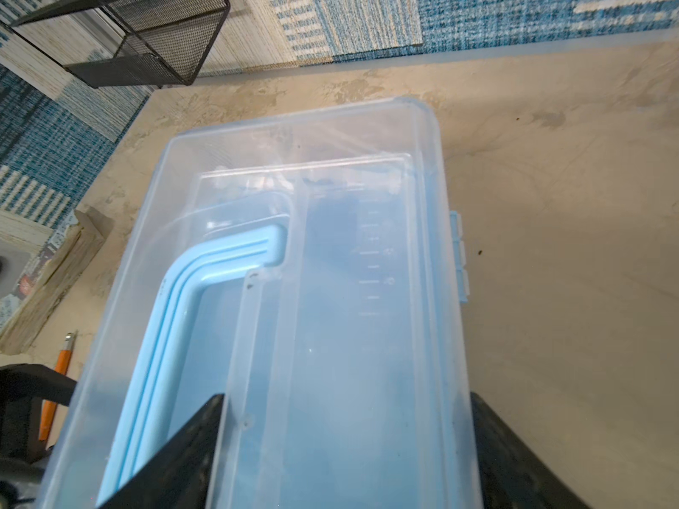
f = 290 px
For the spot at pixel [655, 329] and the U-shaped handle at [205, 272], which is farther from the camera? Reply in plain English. That's the spot at pixel [655, 329].
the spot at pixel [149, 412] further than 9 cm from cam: yes
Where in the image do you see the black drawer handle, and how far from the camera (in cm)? I don't see the black drawer handle anywhere in the frame.
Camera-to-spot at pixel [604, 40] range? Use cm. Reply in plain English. The spot at pixel [604, 40] sits about 24.1 cm away.
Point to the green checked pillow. I don't see any green checked pillow in this image.
